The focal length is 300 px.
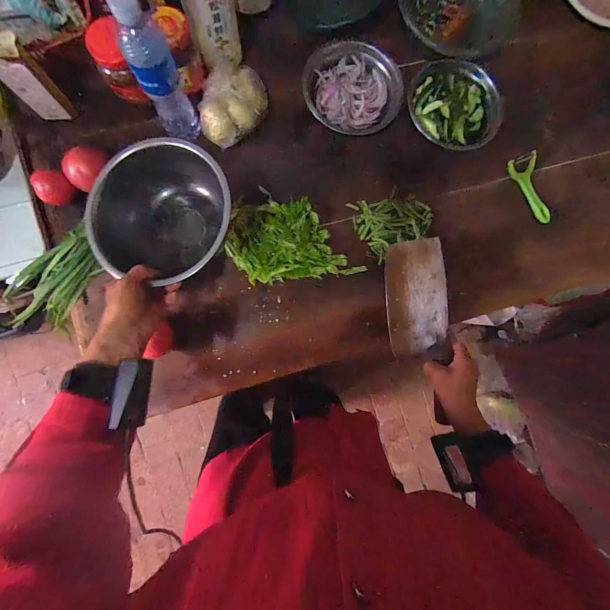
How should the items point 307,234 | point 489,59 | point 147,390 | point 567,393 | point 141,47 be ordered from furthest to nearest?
point 567,393 > point 489,59 > point 307,234 > point 141,47 > point 147,390

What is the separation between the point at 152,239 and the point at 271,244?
0.20 m

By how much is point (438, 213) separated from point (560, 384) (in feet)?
2.68

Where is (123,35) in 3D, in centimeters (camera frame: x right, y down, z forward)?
(-22.7, -33.7, 37.2)

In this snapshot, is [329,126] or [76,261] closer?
[76,261]

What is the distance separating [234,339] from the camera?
0.56m

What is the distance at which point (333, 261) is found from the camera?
569mm

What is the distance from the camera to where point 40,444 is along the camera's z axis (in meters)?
0.28

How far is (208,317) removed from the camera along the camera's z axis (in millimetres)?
556

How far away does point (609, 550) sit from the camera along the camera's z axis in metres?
0.90

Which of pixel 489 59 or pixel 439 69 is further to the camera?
pixel 489 59

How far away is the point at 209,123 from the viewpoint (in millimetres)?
515

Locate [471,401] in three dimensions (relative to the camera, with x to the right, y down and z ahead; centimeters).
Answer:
(24.5, 14.2, 43.8)

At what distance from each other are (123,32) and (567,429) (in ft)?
4.87

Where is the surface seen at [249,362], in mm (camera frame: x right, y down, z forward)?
(-103, 106, 549)

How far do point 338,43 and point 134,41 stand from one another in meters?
0.36

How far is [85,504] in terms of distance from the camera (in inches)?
10.99

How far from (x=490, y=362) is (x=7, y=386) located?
2.02m

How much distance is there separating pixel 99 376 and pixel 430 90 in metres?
0.71

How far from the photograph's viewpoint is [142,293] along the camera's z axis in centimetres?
37.1

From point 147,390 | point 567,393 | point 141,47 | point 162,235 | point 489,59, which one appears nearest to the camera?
point 147,390

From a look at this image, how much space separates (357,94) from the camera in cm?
57.0

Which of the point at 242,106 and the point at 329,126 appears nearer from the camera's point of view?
the point at 242,106
